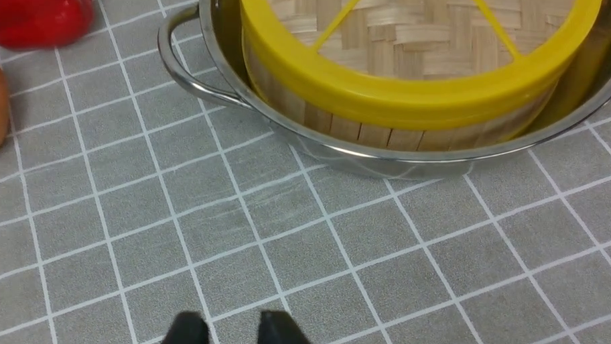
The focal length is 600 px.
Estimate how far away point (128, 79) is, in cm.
47.4
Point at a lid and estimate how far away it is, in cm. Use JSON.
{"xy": [374, 27], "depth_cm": 35.1}
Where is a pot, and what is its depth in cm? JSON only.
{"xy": [604, 64], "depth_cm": 36.2}
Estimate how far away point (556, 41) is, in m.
0.34
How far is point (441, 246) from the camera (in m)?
0.38
